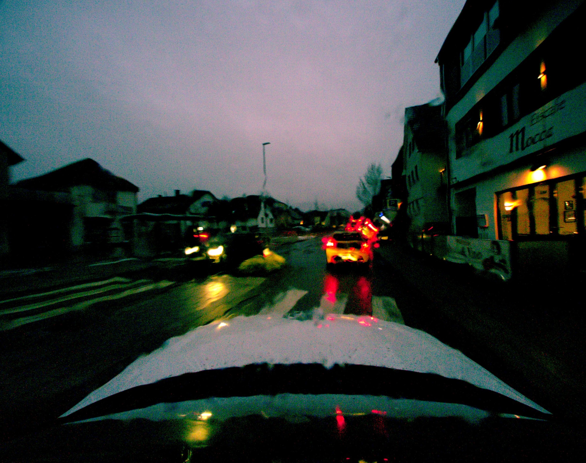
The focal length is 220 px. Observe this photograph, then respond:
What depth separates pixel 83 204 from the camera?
65.2ft

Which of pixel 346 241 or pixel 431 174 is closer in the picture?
pixel 346 241

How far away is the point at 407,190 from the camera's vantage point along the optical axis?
23.6 metres

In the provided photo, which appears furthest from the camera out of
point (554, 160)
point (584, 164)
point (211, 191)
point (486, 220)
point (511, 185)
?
point (211, 191)

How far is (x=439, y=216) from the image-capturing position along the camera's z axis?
53.1 feet

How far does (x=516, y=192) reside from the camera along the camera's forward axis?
7383 mm

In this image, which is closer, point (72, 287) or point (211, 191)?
point (72, 287)

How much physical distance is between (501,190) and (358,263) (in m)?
5.79

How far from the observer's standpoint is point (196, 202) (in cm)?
3322

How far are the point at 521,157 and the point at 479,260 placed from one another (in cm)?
403

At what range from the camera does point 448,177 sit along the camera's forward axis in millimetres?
11585

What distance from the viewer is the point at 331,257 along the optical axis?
334 inches

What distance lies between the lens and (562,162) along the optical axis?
566 cm

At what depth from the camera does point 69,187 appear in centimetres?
1911

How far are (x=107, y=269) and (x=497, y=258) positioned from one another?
12.5 meters

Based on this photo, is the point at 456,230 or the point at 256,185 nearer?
the point at 256,185

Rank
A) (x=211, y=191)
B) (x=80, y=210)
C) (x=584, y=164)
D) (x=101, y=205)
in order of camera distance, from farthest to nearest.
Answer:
(x=211, y=191), (x=101, y=205), (x=80, y=210), (x=584, y=164)

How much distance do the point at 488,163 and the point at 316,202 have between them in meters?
34.3

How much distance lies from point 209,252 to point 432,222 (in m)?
15.6

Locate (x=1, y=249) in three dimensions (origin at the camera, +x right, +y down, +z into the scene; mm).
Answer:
(-20728, 1364, 15346)

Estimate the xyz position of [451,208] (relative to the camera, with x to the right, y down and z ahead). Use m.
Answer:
(8.15, -1.15, 11.58)

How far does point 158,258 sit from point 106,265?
203 cm

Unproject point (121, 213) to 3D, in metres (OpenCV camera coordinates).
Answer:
(-18.14, -1.71, 22.58)
